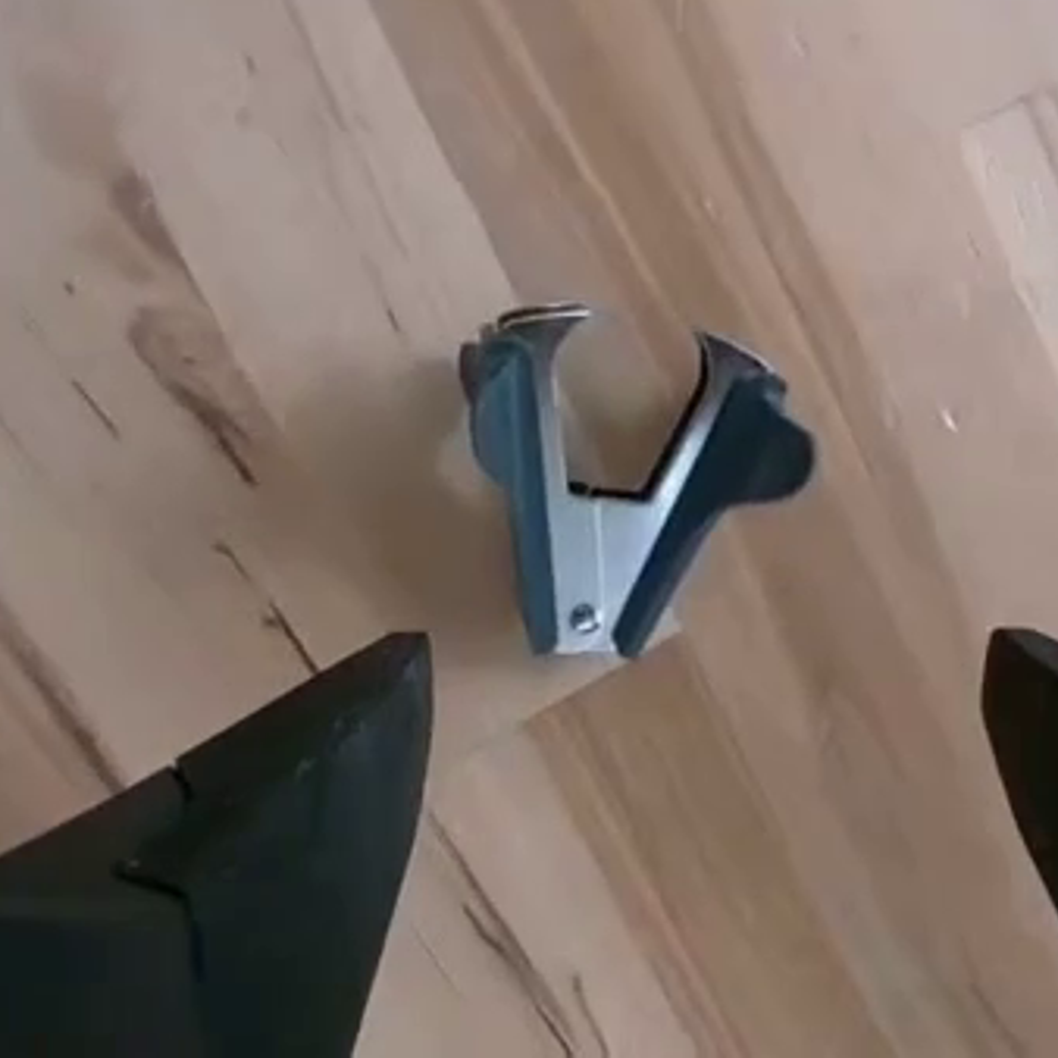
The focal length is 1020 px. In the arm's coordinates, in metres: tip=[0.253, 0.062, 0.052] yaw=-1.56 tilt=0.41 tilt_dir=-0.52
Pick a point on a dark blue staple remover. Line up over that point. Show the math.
Dark blue staple remover: at (611, 521)
Where the gripper would land: (623, 608)
Gap right in the picture ≈ -0.002 m
Gap up in the picture ≈ 0.014 m
Picture right, in the arm's axes = (cos(yaw), sin(yaw)) = (cos(-1.56), sin(-1.56)) = (0.011, -1.000)
Picture up, in the arm's axes = (-sin(yaw), cos(yaw)) = (1.000, 0.011)
Move = gap right × picture right + gap up × picture up = -0.002 × (0.011, -1.000) + 0.014 × (1.000, 0.011) = (0.014, 0.002) m
New position = tip + move = (0.253, 0.062) + (0.014, 0.002) = (0.267, 0.064) m
Length of the move = √(0.014² + 0.002²) = 0.014 m
Lined up to begin with (within 0.02 m)? 0.014 < 0.02, so yes
